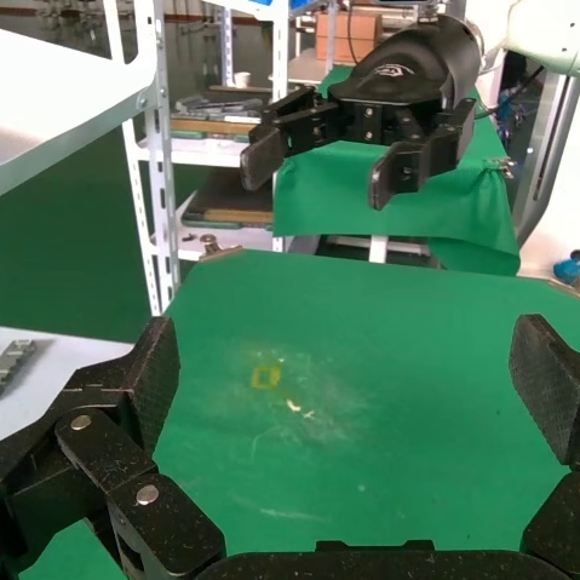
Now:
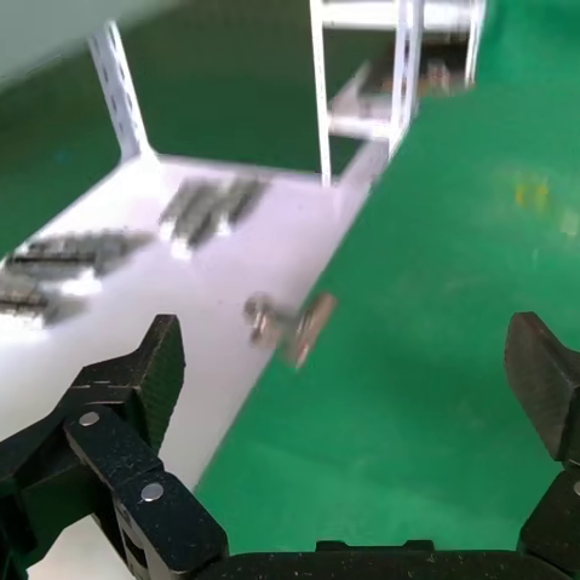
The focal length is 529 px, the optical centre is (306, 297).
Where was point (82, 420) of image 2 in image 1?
on the gripper
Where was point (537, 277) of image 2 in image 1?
[257, 468]
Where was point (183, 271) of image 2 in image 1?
out of view
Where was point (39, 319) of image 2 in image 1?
out of view
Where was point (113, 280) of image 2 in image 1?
out of view
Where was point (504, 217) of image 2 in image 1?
[241, 401]
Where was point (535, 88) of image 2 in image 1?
[296, 258]
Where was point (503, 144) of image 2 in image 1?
[255, 319]
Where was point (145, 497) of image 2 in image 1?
on the gripper
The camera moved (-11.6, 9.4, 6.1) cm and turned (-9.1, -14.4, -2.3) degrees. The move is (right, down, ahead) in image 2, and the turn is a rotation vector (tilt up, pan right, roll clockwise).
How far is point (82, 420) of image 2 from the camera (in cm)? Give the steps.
In image 1: it moves with the camera, so can't triangulate
Depth ≈ 10.8 cm
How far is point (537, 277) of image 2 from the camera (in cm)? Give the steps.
In image 1: (257, 468)
Lens distortion: small
With the camera's turn undone = (257, 468) rotated by (9.1, 14.4, 2.3) degrees = (385, 380)
Disparity in x = 385 - 537 = -152 px
Pixels from centre = 385 - 306 = 79 px
Depth = (focal length × move right - pixels from centre × move ahead) / disparity = (529 × (-11.6) - 79 × 6.1) / (-152) = (-6136.4 - 481.9) / (-152) = -6618.3 / (-152) = 43.5 cm
